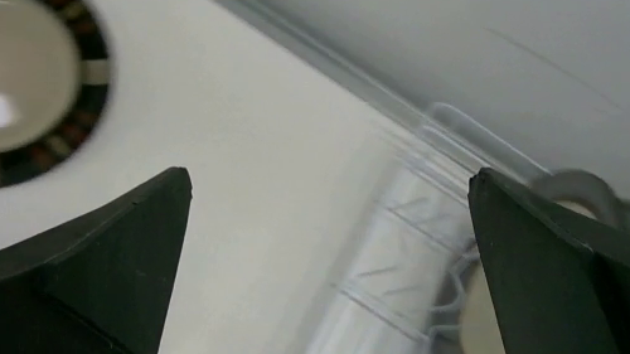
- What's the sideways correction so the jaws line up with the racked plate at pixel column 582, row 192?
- right 21.6 cm
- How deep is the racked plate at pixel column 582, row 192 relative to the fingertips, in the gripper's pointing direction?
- 14.2 cm
